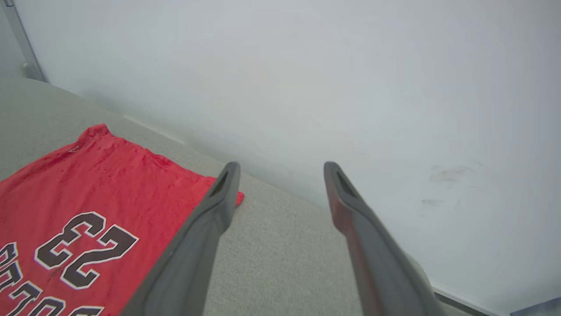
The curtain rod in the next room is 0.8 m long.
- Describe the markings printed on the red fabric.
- The red fabric has dark numbers and lettering with white outlines, seen upside down.
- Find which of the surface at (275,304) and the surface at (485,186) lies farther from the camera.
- The surface at (485,186)
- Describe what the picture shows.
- Two gripper fingers reach over a grey surface where a red cloth with printed characters lies beside a pale wall.
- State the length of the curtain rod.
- 0.8 m
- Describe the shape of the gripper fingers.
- The gripper fingers are long and narrow with rounded tips.
